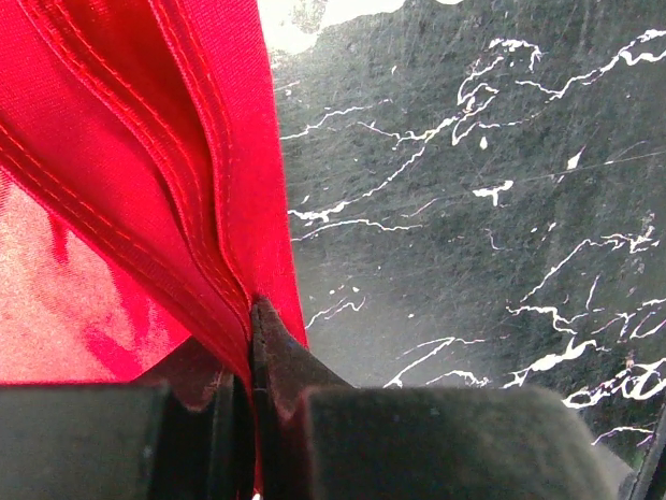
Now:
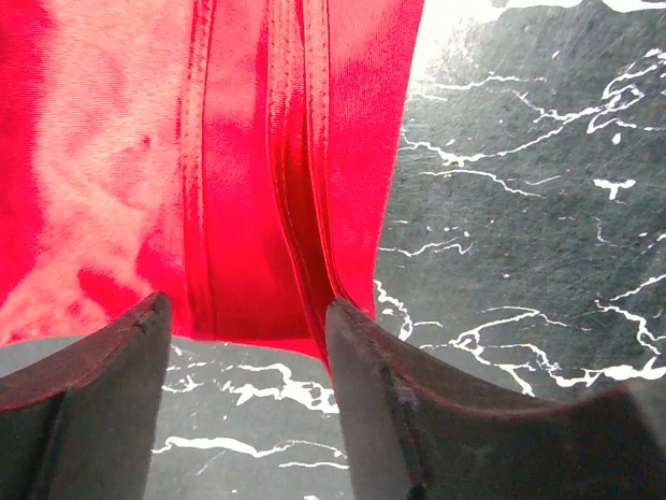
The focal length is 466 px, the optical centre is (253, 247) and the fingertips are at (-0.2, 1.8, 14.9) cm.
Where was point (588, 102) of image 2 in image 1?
[443, 113]
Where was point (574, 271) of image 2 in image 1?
[478, 287]
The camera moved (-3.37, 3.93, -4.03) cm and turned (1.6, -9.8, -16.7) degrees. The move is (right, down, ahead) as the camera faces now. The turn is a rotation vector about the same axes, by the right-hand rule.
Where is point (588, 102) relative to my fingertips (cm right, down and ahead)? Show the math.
Match in image 1: (443, 113)
Lens distortion: small
Without the rotation = (443, 113) rotated by (-1.6, 9.8, 16.7) degrees = (574, 192)
Shift in y = 192 - 102 = 90 px
Pixels from centre = 192 - 247 = -55 px
Depth = (focal length * move down - pixels from centre * move ahead) / shift = (466 * 3.93 - (-55) * (-4.03)) / 90 = (1831.38 - 221.65) / 90 = 1609.73 / 90 = 17.9 cm
Right of the camera: about 13.1 cm
Down from the camera: about -5.6 cm
Offset = (right, down, depth) - fingertips = (13.1, -5.6, 17.9) - (-0.2, 1.8, 14.9) = (13.3, -7.4, 3.0) cm
If I closed now, would that point be between the fingertips? no
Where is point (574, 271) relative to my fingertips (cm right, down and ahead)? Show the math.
Match in image 1: (478, 287)
Lens distortion: small
Without the rotation = (478, 287) rotated by (-1.6, 9.8, 16.7) degrees = (560, 387)
Shift in y = 387 - 271 = 116 px
Pixels from centre = 387 - 247 = 140 px
Depth = (focal length * move down - pixels from centre * move ahead) / shift = (466 * 3.93 - 140 * (-4.03)) / 116 = (1831.38 - (-564.2)) / 116 = 2395.58 / 116 = 20.7 cm
Right of the camera: about 14.5 cm
Down from the camera: about 1.1 cm
Offset = (right, down, depth) - fingertips = (14.5, 1.1, 20.7) - (-0.2, 1.8, 14.9) = (14.7, -0.7, 5.8) cm
If I closed now, would that point be between the fingertips? no
